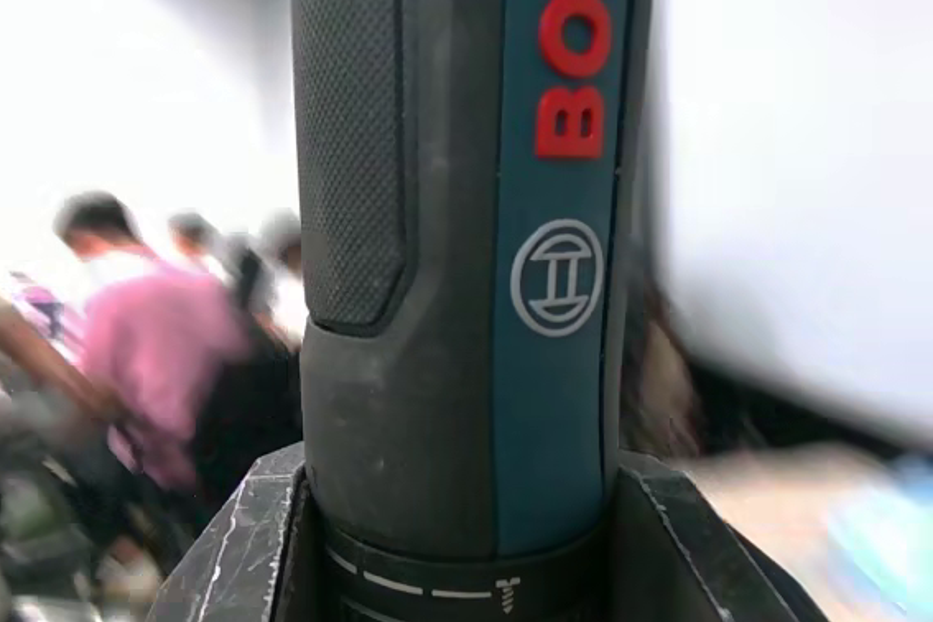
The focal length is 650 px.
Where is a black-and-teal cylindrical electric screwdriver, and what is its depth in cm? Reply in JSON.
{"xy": [466, 124], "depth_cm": 5.7}
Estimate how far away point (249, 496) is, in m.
0.075
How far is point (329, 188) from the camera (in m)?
0.064
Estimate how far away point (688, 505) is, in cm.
7.2
